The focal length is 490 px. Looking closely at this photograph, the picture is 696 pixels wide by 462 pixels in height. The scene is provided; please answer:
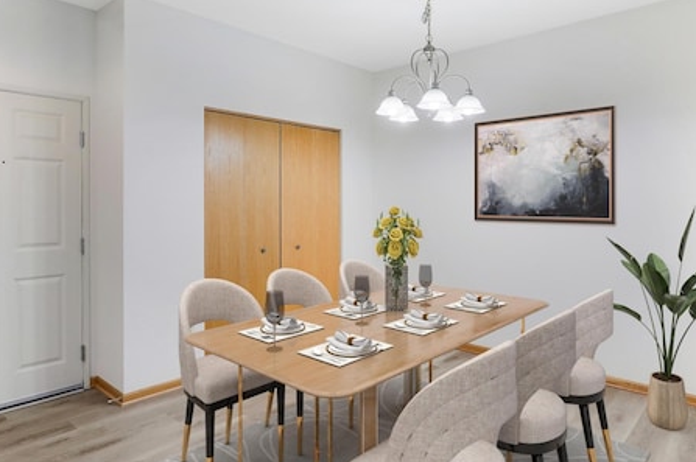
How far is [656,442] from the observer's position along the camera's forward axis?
2.78 m

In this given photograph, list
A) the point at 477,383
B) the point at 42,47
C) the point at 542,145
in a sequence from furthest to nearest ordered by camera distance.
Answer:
1. the point at 542,145
2. the point at 42,47
3. the point at 477,383

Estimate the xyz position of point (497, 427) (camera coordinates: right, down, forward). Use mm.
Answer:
(447, 586, 1531)

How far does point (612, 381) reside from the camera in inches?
141

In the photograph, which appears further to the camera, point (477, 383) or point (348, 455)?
point (348, 455)

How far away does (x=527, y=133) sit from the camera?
3855 millimetres

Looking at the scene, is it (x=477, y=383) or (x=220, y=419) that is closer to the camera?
(x=477, y=383)

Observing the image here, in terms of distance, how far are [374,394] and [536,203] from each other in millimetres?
2599

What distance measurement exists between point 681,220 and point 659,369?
3.32 feet

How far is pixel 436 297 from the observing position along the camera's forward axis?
2.96m

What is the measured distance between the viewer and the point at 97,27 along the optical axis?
3305mm

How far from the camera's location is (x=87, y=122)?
333 centimetres

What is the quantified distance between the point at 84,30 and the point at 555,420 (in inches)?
143

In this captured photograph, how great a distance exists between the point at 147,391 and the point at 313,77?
9.40ft

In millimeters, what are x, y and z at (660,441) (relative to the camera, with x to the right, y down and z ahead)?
(1693, 1132, 2804)

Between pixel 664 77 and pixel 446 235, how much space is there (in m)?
1.97

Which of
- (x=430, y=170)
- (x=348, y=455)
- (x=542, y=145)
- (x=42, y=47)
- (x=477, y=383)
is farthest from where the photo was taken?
(x=430, y=170)

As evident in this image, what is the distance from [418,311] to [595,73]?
235 centimetres

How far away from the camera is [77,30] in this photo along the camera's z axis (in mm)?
3234

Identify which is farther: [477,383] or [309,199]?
[309,199]

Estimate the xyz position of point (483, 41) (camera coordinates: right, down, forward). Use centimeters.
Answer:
(111, -157, 397)

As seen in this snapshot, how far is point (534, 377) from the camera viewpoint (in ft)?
5.73

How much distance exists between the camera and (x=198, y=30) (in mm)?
3404
